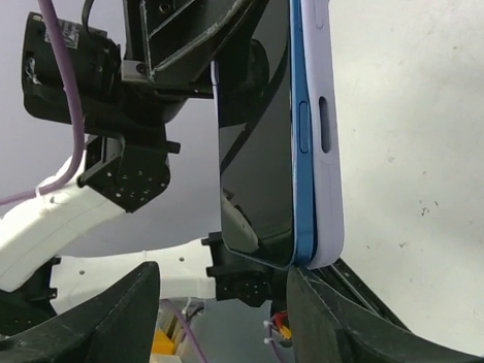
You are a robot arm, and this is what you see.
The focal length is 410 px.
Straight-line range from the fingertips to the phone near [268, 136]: 0.06m.
